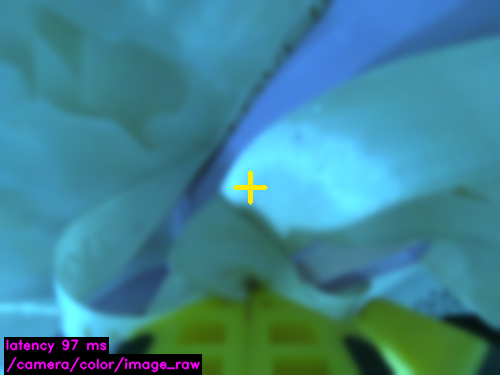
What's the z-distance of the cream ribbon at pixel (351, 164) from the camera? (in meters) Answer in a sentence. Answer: Judging by eye, the cream ribbon at pixel (351, 164) is 0.062 m from the camera.
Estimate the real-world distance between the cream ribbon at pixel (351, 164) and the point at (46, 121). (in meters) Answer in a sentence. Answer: distance from the cream ribbon at pixel (351, 164) to the point at (46, 121) is roughly 0.075 m
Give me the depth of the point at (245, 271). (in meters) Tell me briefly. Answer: The point at (245, 271) is at a depth of 0.081 m.
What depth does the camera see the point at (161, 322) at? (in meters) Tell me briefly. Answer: The point at (161, 322) is at a depth of 0.069 m.
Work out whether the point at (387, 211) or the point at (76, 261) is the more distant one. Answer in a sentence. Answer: Of the point at (387, 211) and the point at (76, 261), the camera is farther from the point at (76, 261).
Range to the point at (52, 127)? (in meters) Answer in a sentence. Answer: The camera's distance to the point at (52, 127) comes out to 0.079 m.
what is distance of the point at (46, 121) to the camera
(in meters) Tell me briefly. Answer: The depth of the point at (46, 121) is 0.077 m.
